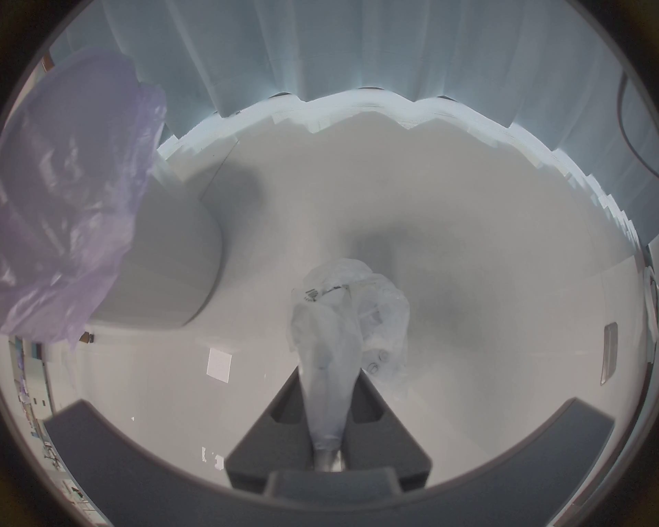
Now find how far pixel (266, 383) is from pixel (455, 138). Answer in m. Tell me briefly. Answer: Close to 0.460 metres.
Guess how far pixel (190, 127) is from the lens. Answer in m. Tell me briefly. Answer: About 0.343 metres from the camera.
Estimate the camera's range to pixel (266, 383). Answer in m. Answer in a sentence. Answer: It's roughly 0.144 metres from the lens.
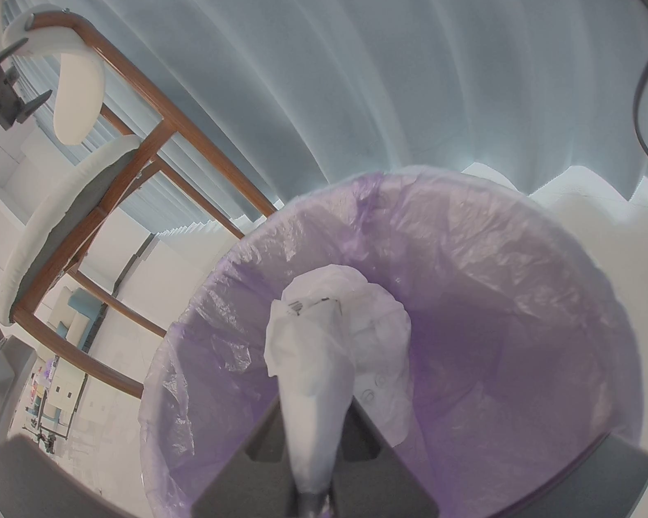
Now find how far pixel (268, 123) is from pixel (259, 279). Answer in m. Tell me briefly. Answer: Close to 0.476 metres.
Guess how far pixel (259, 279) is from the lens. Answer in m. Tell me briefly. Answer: About 0.148 metres from the camera.
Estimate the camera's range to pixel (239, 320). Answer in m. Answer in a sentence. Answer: It's roughly 0.144 metres from the lens.
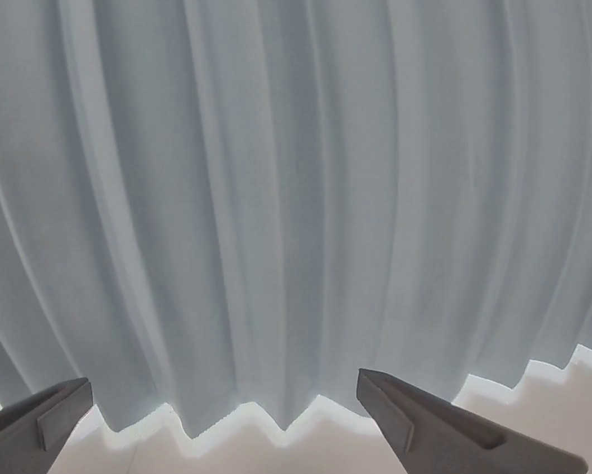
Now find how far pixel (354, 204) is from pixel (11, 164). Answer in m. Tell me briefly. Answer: Close to 0.555 metres.
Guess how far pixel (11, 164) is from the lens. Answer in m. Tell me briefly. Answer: About 0.302 metres from the camera.
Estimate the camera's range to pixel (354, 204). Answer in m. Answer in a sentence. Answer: It's roughly 0.471 metres from the lens.
